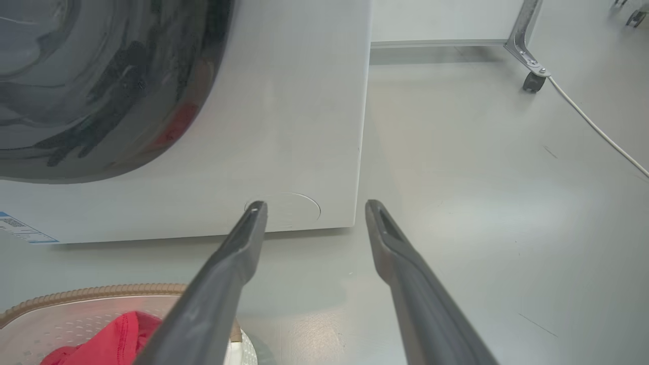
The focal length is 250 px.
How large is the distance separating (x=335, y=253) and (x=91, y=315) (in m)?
0.318

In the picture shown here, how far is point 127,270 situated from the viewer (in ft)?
1.347

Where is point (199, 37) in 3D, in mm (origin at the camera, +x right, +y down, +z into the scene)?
(-70, -81, 138)

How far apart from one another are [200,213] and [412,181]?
0.381 meters

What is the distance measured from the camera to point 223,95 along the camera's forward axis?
19.9 cm

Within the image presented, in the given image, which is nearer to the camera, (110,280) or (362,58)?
(362,58)

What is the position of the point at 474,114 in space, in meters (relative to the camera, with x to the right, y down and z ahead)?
(0.376, -0.166, 0.610)

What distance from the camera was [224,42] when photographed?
14.2cm

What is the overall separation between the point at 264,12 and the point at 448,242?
0.408 metres

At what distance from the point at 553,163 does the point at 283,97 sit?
591mm

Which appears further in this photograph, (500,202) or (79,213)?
(500,202)

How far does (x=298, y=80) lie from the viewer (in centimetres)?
19.6

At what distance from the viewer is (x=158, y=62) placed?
149mm

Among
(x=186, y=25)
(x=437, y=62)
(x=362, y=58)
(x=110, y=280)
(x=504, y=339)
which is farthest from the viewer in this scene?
(x=437, y=62)

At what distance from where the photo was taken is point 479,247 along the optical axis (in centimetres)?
39.8

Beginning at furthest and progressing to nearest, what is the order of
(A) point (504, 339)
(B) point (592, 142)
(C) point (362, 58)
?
(B) point (592, 142) > (A) point (504, 339) > (C) point (362, 58)

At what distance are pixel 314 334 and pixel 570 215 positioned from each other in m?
0.483

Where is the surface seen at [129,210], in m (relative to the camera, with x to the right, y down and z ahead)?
(-0.256, 0.038, 0.322)

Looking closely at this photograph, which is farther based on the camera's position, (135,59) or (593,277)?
(593,277)

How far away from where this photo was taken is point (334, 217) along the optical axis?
366mm

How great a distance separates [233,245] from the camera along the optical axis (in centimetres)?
8.4

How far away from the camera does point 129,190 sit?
0.945 feet

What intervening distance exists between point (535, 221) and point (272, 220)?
0.449m
